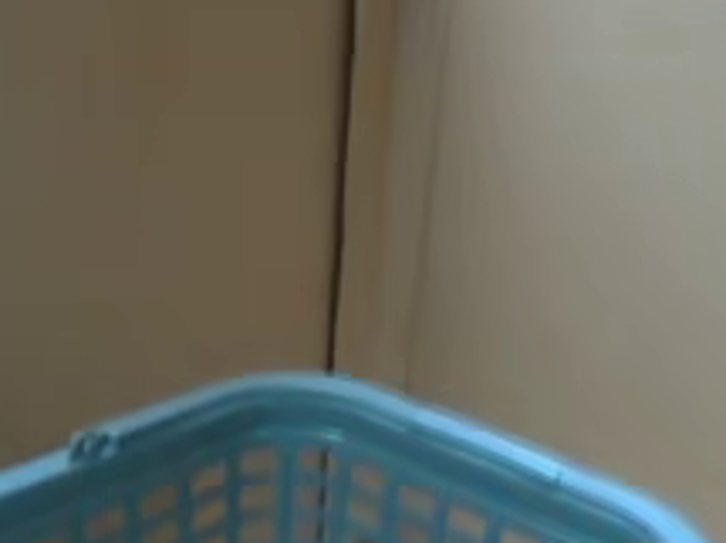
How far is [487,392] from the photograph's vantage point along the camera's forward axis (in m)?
0.949

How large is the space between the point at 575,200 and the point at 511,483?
342mm

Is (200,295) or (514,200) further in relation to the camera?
(514,200)

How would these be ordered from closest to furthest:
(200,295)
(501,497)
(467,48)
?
1. (501,497)
2. (200,295)
3. (467,48)

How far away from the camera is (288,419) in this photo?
648 millimetres

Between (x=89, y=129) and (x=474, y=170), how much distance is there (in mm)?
341

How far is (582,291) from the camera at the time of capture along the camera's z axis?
0.876 m

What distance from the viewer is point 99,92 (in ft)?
2.274

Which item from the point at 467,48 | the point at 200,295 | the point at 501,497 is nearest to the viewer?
the point at 501,497

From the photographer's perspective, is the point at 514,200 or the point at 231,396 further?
the point at 514,200

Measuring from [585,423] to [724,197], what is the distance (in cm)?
22.4

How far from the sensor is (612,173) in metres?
0.840

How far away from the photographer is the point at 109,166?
28.00 inches

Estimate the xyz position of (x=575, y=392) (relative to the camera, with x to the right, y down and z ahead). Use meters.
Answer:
(0.176, 0.099, 0.900)

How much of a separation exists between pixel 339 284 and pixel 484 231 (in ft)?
0.424

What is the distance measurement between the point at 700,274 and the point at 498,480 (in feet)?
1.035

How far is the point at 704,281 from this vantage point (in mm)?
816

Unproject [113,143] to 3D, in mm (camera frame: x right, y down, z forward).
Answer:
(-160, -83, 710)

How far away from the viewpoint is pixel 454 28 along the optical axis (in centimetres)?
89.1

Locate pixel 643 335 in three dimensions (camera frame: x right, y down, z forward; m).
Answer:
(0.221, 0.050, 0.855)

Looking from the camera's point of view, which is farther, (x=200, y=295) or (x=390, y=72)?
(x=390, y=72)

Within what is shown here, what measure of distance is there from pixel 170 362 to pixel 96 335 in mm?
72

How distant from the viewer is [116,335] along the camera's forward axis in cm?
74.2
